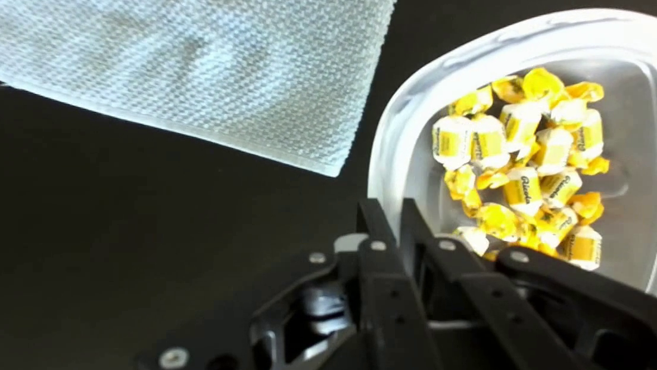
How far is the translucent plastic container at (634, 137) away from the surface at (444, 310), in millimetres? About 148 mm.
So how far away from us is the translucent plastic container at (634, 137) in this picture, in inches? About 8.1 in.
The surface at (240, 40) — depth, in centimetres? About 25.7 cm.
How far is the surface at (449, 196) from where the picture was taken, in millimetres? About 214 mm.
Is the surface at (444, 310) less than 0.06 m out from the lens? No.
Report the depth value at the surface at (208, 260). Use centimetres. About 30.4 cm.
